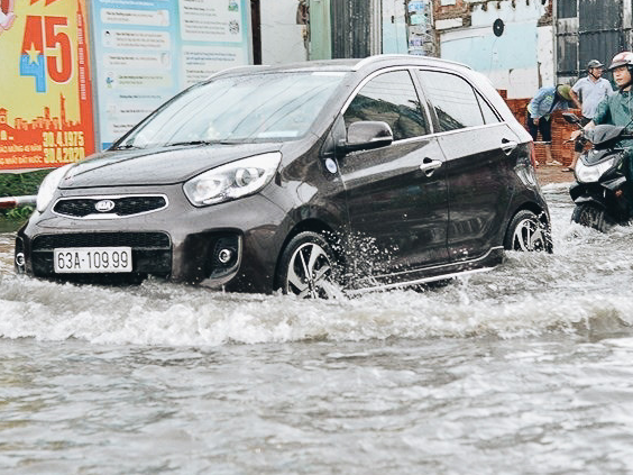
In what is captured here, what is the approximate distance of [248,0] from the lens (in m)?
16.3

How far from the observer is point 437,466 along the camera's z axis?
397 centimetres

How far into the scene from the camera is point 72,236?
7.03 m

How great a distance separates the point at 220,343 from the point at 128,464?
2.25 meters

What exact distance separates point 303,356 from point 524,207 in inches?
143

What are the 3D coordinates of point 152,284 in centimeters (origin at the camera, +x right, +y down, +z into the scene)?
(-84, 24, 682)

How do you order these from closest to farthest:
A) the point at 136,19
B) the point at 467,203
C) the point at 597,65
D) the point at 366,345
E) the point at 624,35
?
the point at 366,345 < the point at 467,203 < the point at 136,19 < the point at 597,65 < the point at 624,35

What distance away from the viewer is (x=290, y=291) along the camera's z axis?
690cm

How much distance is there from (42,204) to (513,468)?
4136 mm

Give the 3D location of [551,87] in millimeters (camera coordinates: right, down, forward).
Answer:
(3717, -2377, 20822)

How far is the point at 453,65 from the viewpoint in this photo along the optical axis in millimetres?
9120

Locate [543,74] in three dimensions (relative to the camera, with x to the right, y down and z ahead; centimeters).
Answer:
(451, -323, 2611)

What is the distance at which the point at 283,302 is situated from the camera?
6.71 meters

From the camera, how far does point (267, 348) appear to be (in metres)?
6.18

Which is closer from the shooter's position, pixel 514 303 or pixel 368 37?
pixel 514 303

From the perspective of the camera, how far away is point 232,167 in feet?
22.9

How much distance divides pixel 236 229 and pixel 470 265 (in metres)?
2.23

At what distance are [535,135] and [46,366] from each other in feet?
58.9

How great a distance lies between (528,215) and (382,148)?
180 cm

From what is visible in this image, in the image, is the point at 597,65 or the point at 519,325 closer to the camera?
the point at 519,325

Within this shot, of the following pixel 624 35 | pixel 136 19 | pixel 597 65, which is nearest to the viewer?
pixel 136 19

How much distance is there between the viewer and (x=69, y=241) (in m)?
7.05

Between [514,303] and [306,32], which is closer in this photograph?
[514,303]
